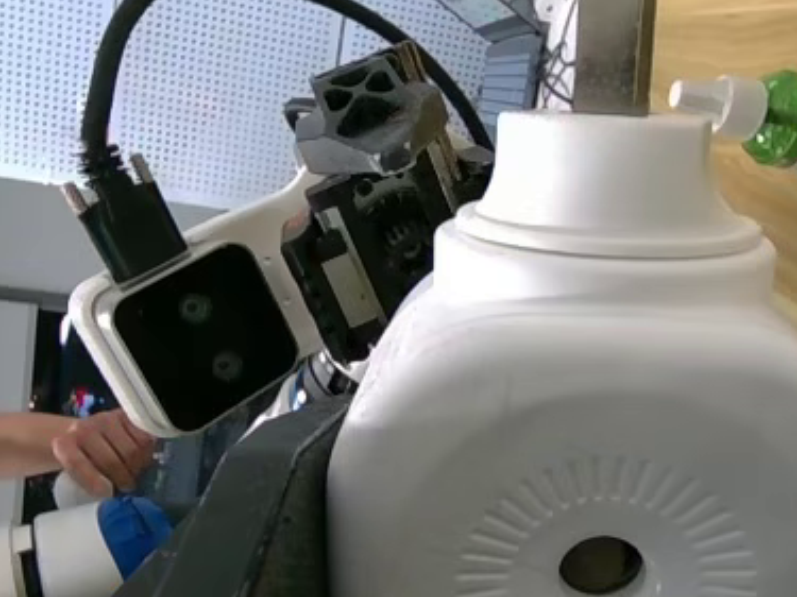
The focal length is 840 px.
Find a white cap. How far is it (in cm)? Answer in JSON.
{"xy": [734, 103], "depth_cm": 36.7}
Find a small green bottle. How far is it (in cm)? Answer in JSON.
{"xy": [785, 115], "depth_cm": 37.3}
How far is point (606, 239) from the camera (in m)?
0.078
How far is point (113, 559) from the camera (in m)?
0.347
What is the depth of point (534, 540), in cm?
8.1
